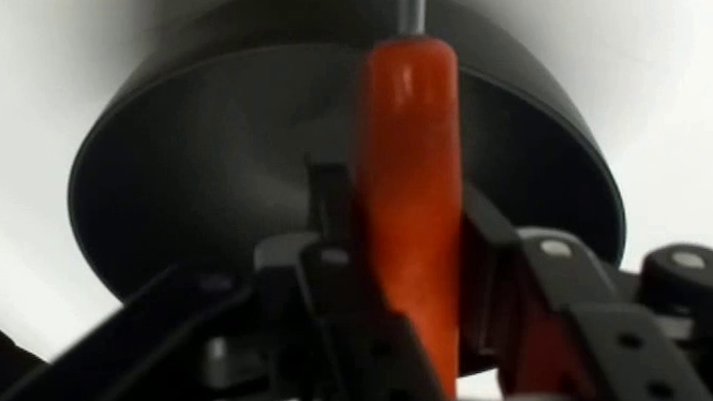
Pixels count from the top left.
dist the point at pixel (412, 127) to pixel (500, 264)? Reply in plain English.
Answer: Roughly 3.0 cm in a straight line.
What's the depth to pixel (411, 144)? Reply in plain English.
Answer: It's 14.8 cm away.
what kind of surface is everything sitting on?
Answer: It looks like a plain white surface.
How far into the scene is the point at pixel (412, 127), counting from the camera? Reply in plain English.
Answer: Approximately 14.8 cm.
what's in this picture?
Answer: A robot gripper holding a tool by its orange-red handle in front of a black, round, bowl-like container.
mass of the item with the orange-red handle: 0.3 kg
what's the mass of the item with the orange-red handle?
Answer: Its mass is given as 0.3 kg.
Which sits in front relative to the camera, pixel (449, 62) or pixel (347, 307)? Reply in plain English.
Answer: I'd say pixel (347, 307).
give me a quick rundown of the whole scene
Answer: A dark gripper is holding an orange-red handle with a metal shaft coming out of its far end. Behind it is a round black bowl-like container on a white background. The image is a bit blurry.
